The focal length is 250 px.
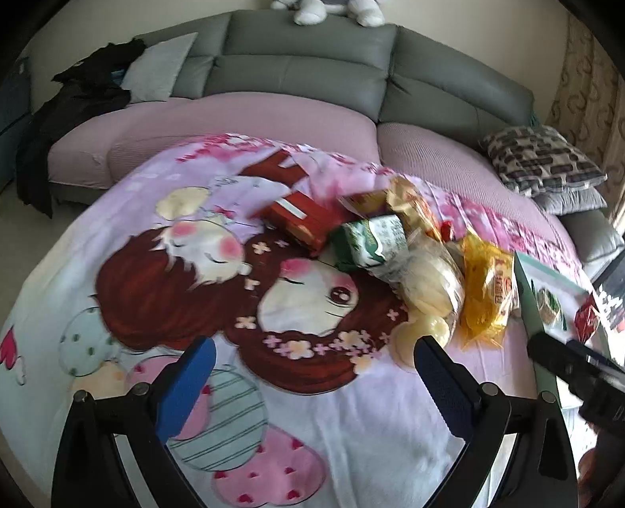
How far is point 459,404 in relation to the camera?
0.199ft

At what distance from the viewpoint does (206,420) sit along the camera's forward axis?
113 millimetres

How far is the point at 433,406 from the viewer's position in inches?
5.46

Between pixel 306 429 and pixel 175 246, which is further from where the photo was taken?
pixel 175 246

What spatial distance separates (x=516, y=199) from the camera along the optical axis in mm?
467

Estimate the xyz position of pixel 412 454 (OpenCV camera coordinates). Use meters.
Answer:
(0.068, 0.134, 0.112)

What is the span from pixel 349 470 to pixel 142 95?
4.265ft

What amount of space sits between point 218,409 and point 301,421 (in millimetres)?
52

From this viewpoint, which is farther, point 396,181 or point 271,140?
point 271,140

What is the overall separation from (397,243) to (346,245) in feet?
0.172

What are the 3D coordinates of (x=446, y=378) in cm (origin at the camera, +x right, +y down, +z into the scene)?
(5.1, 4.6, 7.3)

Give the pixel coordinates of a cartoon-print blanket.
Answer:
(274, 412)

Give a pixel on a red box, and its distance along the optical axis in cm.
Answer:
(298, 220), 22.5 cm

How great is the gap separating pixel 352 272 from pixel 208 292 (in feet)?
0.416

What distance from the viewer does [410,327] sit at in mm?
166

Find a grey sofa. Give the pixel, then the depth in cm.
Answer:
(306,59), 76.3 cm

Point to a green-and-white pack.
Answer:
[370, 242]

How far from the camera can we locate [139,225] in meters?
0.207

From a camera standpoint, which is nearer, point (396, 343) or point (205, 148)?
point (396, 343)

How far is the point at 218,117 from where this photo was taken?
527 mm

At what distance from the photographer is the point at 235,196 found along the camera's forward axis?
258 millimetres
